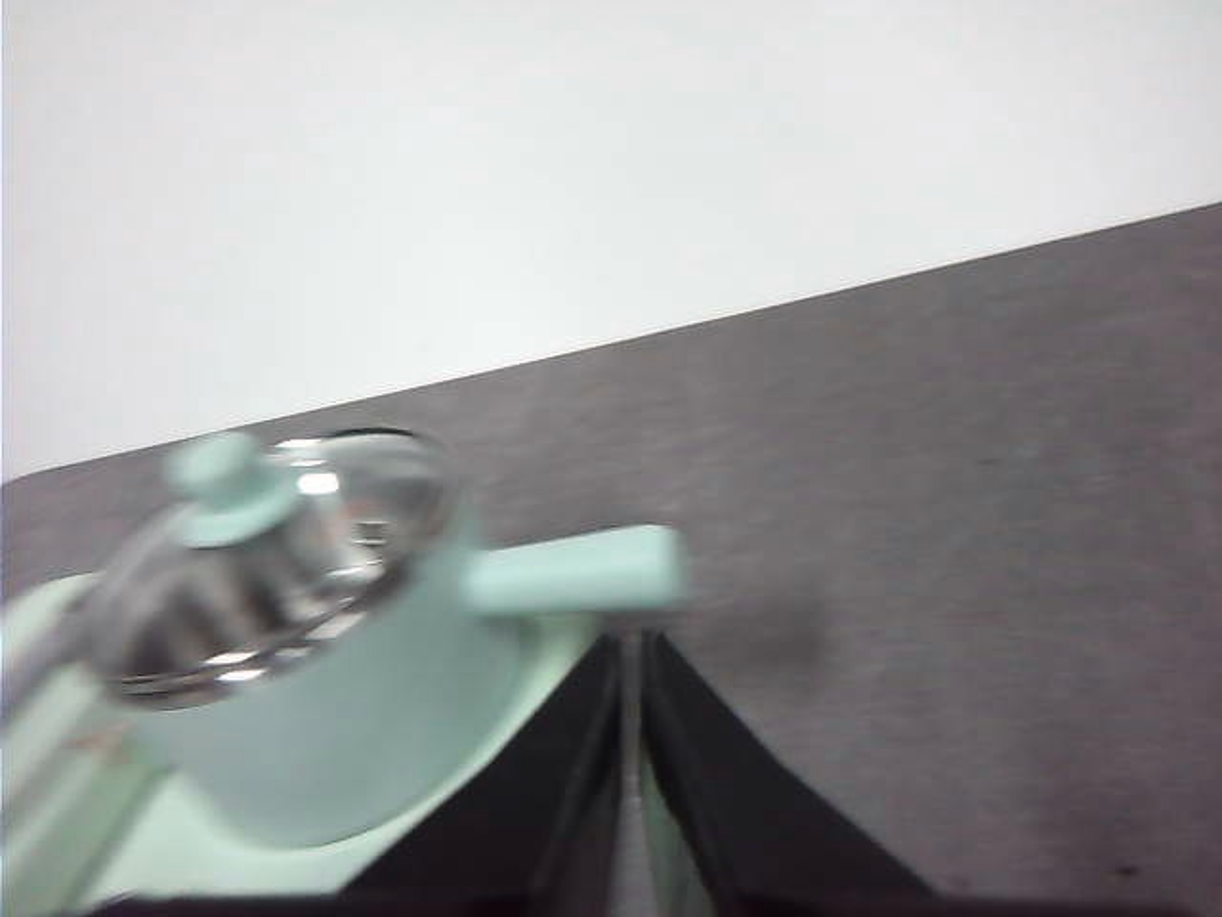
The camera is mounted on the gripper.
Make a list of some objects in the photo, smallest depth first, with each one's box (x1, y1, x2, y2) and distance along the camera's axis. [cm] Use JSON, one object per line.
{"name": "mint green pot", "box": [126, 495, 685, 846], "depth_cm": 30.4}
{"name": "mint green tray", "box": [4, 577, 594, 917], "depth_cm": 35.2}

